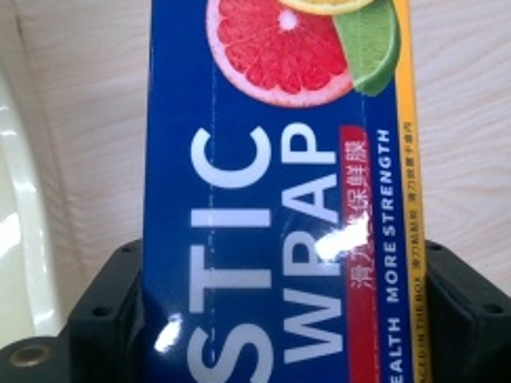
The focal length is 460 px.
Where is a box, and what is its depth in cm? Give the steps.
Position in the image: (287, 381)
Edges: (146, 239), (423, 239)
Span in the image = 423 - 146 = 277 px
Actual span ≈ 5.3 cm
Distance = focal length × actual span / span in the image = 460 × 5.3 / 277 = 8.8 cm
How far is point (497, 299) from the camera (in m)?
0.077
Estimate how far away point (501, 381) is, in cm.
7.5
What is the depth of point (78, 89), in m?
0.312
